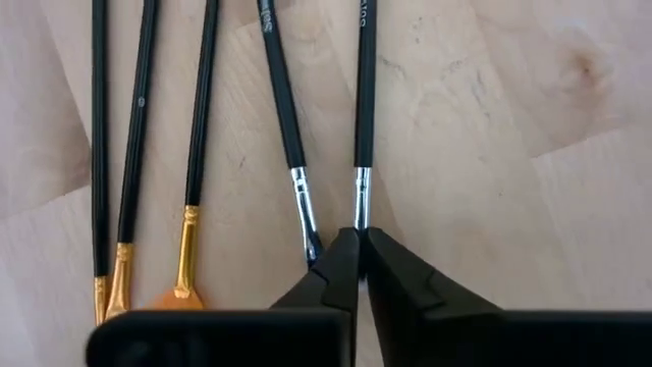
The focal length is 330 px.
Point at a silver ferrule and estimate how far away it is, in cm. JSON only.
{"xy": [363, 171], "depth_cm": 10.2}
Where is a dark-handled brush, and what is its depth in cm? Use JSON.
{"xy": [120, 285], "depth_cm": 10.2}
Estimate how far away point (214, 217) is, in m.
0.103
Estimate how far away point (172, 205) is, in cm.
10.4
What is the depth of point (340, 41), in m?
0.102
